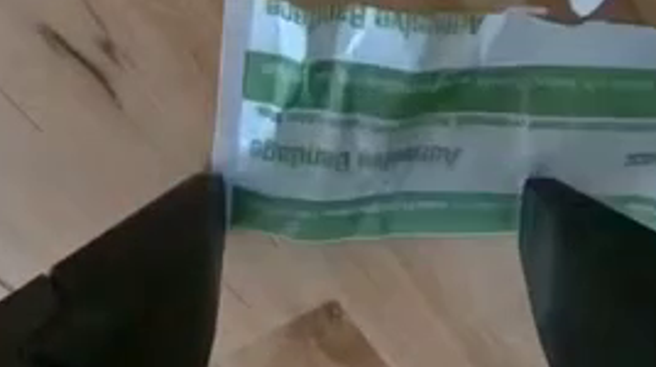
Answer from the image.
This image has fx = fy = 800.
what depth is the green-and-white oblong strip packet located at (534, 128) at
11.0 centimeters

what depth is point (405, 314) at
12.4 centimeters

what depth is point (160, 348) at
7.5 centimeters

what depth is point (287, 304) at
12.1 centimeters

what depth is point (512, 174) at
11.4 centimeters

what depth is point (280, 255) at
11.7 centimeters

